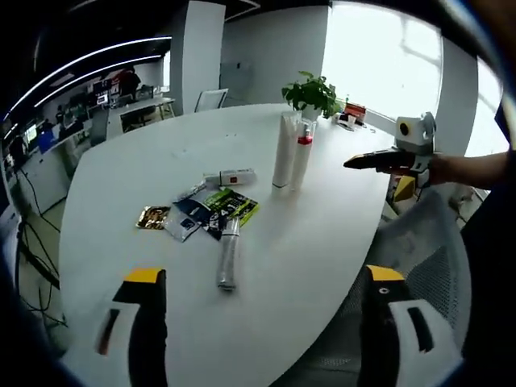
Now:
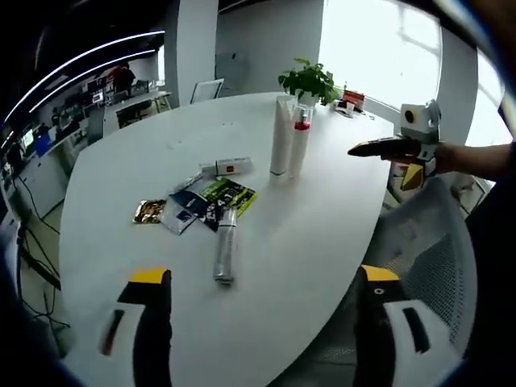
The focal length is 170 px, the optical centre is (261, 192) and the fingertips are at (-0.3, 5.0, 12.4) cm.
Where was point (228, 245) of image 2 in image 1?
[231, 254]
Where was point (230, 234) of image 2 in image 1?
[232, 243]
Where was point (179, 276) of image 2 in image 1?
[181, 281]
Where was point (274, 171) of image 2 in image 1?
[276, 183]
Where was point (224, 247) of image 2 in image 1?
[227, 255]
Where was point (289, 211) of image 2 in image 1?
[291, 223]
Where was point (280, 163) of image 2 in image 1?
[282, 176]
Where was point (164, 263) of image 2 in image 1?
[162, 265]
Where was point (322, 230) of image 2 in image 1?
[321, 242]
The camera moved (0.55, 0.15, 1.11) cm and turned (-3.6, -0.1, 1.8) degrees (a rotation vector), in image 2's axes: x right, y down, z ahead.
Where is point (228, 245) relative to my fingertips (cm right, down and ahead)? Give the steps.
In image 1: (231, 254)
Lens distortion: small
With the camera's turn undone = (231, 254) rotated by (3.6, 0.1, -1.8) degrees = (234, 243)
Shift in x = 234 - 228 = 6 px, too small to triangulate
Depth ~ 22.3 cm
Right of the camera ~ -4.5 cm
Down from the camera ~ 7.2 cm
Offset = (right, down, depth) - fingertips = (-4.5, 7.2, 22.3) - (-0.3, 5.0, 12.4) = (-4.2, 2.2, 9.9) cm
Is that point where the fingertips would close? no
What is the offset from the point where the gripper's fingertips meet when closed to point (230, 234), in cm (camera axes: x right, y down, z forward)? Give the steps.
In image 1: (232, 243)
Lens distortion: small
With the camera's turn undone = (232, 243) rotated by (3.6, 0.1, -1.8) degrees = (234, 232)
Shift in x = 234 - 230 = 4 px, too small to triangulate
Depth ~ 23.7 cm
Right of the camera ~ -4.5 cm
Down from the camera ~ 5.9 cm
Offset = (right, down, depth) - fingertips = (-4.5, 5.9, 23.7) - (-0.3, 5.0, 12.4) = (-4.2, 0.9, 11.3) cm
Is that point where the fingertips would close? no
